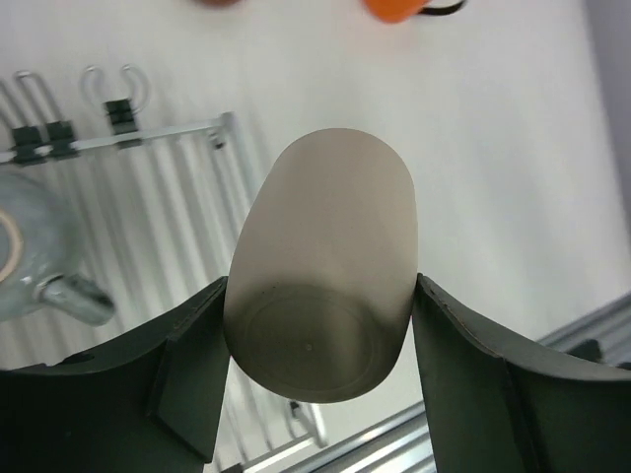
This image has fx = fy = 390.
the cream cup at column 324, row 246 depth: 110 mm
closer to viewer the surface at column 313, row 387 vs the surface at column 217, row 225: the surface at column 313, row 387
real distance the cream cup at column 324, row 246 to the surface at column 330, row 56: 401 mm
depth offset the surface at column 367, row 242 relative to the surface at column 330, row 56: -333 mm
